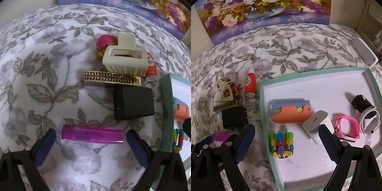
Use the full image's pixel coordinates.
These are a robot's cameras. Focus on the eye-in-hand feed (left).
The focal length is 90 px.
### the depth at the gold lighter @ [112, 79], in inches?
4.4 in

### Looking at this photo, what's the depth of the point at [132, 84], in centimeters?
11.3 cm

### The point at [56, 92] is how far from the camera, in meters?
0.120 m

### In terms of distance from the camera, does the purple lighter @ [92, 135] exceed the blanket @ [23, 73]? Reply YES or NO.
NO

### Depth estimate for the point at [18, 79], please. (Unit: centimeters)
11.9 cm

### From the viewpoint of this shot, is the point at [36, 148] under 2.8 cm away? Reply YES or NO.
NO

